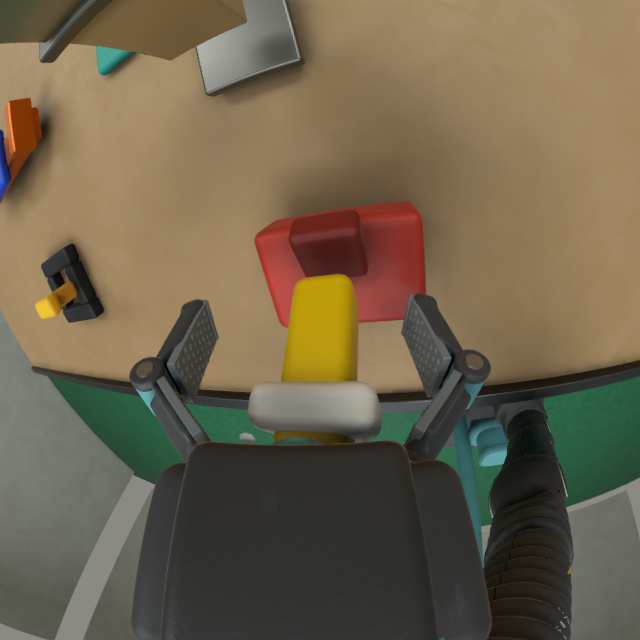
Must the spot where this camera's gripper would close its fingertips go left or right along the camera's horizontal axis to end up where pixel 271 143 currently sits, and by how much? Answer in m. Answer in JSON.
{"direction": "left", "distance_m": 0.030}

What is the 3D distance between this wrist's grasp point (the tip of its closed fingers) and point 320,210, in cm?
10.3

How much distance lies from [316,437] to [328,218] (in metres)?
0.095

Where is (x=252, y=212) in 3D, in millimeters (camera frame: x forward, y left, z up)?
(210, 54, 87)

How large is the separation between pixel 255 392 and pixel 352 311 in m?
0.048

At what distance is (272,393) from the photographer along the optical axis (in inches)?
3.55

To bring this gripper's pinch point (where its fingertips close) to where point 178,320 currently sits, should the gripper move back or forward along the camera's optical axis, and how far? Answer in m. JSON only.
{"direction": "back", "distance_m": 0.021}

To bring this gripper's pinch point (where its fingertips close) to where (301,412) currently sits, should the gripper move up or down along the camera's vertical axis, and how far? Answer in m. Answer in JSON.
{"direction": "down", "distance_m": 0.031}

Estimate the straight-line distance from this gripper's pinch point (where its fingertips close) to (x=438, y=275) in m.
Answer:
0.130

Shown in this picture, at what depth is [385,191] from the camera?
183 millimetres

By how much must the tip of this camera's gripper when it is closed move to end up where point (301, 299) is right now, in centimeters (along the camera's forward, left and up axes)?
(-2.5, 0.2, 0.6)

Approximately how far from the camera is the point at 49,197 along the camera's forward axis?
22.7 centimetres

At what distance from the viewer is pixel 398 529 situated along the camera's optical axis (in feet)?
0.082

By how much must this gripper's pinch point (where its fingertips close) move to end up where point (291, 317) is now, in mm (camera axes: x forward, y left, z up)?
(-26, 6, -1)

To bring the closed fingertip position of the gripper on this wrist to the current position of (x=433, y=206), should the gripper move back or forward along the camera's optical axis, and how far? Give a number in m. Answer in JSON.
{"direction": "forward", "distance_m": 0.045}

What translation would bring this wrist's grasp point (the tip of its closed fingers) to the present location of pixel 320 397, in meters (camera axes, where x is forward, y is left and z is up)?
(-0.051, -0.006, -0.026)

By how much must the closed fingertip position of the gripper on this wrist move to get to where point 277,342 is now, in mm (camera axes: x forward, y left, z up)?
(145, 38, -25)

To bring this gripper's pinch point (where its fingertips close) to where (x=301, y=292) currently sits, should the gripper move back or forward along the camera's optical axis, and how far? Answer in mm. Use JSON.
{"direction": "back", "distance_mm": 23}

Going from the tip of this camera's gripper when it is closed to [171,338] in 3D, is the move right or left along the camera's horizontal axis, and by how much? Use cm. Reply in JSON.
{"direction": "left", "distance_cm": 5.6}

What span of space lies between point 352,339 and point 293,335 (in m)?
0.022
